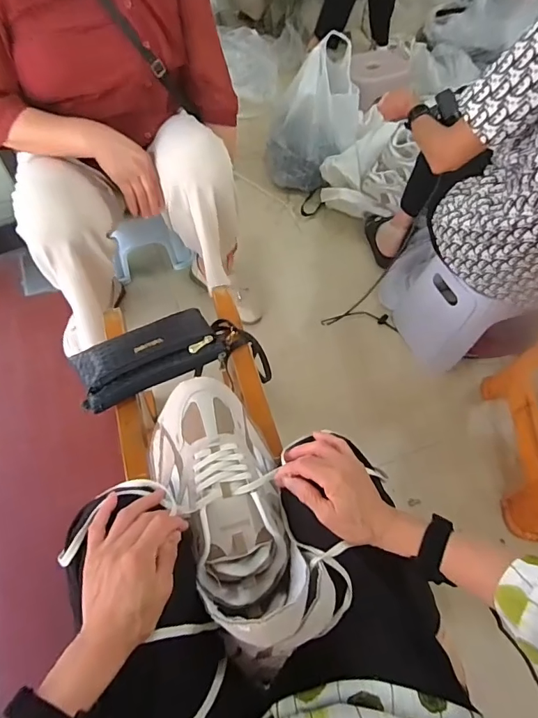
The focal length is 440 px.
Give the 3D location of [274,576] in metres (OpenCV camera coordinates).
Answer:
(0.006, 0.251, 0.509)

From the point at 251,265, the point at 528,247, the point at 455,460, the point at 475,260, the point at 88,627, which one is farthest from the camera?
the point at 251,265

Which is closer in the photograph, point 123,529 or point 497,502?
point 123,529

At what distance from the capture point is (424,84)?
175.2 centimetres

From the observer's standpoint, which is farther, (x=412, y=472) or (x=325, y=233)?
(x=325, y=233)

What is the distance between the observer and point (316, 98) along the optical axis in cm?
132.6

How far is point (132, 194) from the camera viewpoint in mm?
807

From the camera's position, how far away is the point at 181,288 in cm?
121.5

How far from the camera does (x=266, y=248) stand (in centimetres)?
133.9

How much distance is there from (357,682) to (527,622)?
6.37 inches

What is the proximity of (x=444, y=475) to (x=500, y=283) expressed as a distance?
412 mm

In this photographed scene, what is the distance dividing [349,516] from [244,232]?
1.081m

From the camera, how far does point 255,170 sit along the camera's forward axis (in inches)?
61.03

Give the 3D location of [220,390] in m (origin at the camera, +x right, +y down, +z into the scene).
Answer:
(-0.064, 0.041, 0.580)

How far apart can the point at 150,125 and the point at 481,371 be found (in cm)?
93.9

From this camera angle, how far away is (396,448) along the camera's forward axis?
0.984 metres

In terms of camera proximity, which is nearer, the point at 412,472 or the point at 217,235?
the point at 217,235

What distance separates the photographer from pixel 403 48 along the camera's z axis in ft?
6.025

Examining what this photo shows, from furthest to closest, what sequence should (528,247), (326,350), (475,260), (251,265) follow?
(251,265)
(326,350)
(475,260)
(528,247)

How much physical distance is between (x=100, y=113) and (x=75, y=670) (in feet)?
2.640

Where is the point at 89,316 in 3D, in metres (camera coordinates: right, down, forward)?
(-0.344, -0.081, 0.848)

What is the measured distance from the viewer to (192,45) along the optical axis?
2.718ft

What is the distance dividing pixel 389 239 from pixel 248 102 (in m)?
0.841
